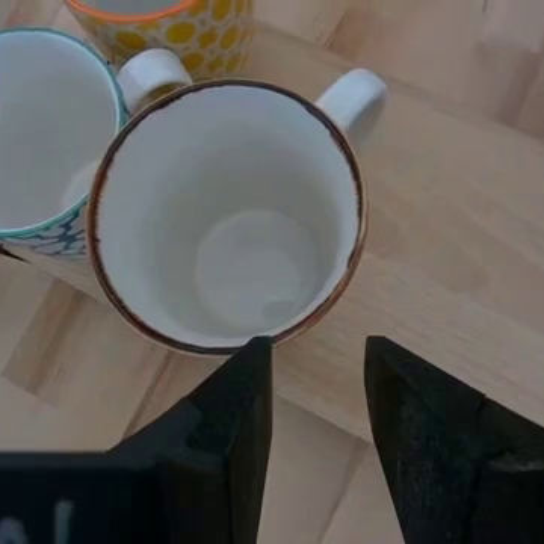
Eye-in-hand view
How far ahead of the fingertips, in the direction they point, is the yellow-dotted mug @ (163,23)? 0.115 m in the pointing direction.
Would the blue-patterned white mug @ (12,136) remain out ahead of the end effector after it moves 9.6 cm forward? yes
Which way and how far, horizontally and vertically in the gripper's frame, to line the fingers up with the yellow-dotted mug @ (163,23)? The in-plane displacement from the gripper axis to the yellow-dotted mug @ (163,23) amounts to 0.056 m left and 0.084 m up.
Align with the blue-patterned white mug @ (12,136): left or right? The answer is left.
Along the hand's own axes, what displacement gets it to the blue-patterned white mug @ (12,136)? It's 0.135 m left, 0.040 m up and 0.137 m forward in the gripper's frame.
